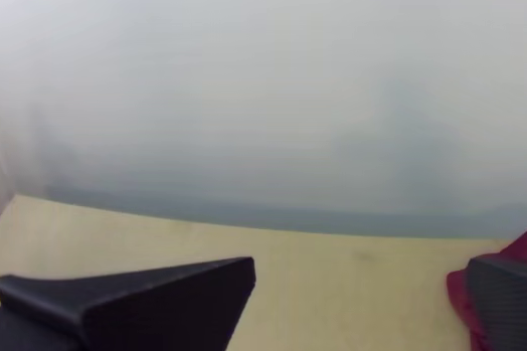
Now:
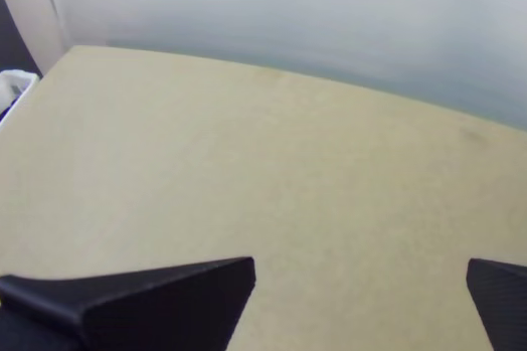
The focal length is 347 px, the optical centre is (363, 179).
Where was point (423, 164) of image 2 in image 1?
[320, 294]
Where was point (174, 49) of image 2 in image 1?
[105, 195]
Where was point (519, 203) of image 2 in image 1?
[413, 310]
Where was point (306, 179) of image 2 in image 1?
hidden
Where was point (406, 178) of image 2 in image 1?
[306, 310]
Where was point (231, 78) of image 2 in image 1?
[152, 233]
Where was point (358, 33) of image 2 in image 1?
[255, 172]
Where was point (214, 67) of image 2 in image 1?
[137, 222]
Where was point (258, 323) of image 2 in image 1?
out of view
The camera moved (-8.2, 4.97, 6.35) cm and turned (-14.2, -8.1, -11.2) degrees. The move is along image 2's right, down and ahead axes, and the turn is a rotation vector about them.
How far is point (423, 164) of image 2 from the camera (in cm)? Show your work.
In image 1: (320, 294)
Lens distortion: too large to triangulate
Depth ≈ 40.4 cm
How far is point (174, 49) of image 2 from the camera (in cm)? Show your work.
In image 1: (105, 195)
Lens distortion: too large to triangulate
Depth ≈ 68.5 cm
